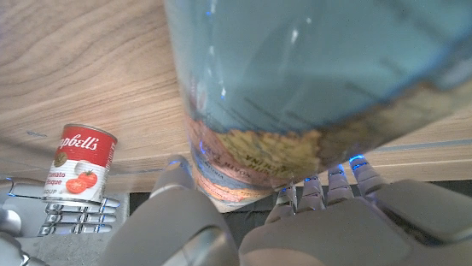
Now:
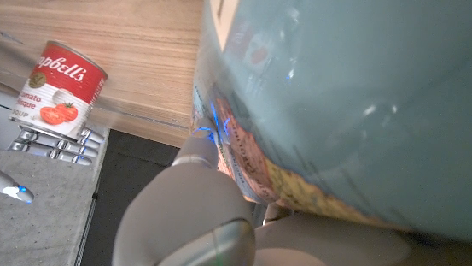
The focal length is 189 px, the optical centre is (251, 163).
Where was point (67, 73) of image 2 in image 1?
[83, 146]
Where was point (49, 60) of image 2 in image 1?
[67, 140]
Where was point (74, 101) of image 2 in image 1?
[93, 168]
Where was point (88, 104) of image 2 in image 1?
[104, 168]
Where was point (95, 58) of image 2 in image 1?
[103, 126]
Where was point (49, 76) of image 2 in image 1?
[69, 153]
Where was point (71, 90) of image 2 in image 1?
[88, 159]
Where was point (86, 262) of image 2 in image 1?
out of view
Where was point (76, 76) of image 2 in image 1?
[91, 146]
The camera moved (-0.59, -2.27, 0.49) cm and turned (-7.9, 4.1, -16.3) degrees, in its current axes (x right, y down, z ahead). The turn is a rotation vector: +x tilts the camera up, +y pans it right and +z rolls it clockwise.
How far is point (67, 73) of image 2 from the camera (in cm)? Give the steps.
Same point in image 1: (83, 146)
Lens distortion: small, but non-square pixels can throw off triangulation
Depth ≈ 23.5 cm
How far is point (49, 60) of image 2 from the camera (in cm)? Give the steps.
Same point in image 1: (67, 140)
Lens distortion: small, but non-square pixels can throw off triangulation
Depth ≈ 23.0 cm
